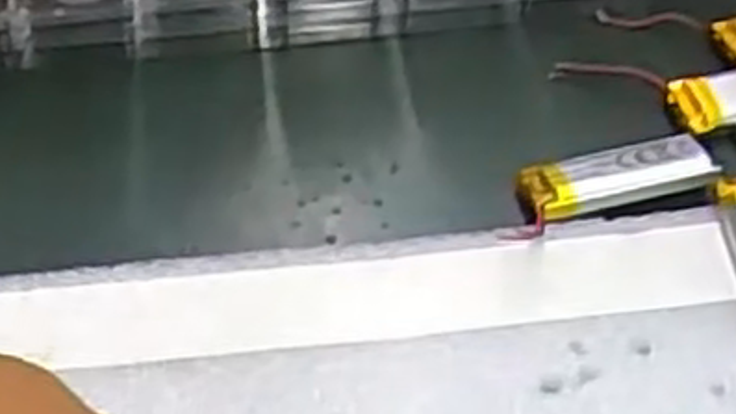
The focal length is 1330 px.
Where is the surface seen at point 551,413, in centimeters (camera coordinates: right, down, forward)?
(3.4, 3.9, 25.4)

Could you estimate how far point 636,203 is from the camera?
287 millimetres

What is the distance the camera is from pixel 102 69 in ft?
1.062

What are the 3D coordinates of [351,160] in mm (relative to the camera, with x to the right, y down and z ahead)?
(-4, -12, 349)

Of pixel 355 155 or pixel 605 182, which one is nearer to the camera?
pixel 605 182

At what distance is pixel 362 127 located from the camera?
34.5 cm

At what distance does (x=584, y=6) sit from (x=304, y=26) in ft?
0.231

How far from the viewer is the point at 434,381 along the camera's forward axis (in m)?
0.257

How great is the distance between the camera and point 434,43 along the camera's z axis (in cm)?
33.2

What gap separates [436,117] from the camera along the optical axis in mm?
346

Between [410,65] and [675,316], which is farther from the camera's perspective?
[410,65]

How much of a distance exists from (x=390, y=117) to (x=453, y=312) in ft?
0.294

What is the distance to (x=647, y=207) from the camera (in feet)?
0.941

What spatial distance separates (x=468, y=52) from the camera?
33.6 cm

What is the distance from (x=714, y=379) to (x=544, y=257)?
41mm

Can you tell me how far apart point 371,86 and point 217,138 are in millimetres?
42

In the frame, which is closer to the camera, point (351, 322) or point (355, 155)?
point (351, 322)

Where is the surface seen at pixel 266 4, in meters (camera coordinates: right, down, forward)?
(-0.025, -0.049, 0.317)

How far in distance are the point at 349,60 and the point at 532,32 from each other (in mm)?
47

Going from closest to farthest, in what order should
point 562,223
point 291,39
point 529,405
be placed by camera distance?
point 529,405 → point 562,223 → point 291,39

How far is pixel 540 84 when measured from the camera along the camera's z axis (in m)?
0.346

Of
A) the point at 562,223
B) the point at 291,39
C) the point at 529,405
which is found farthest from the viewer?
the point at 291,39
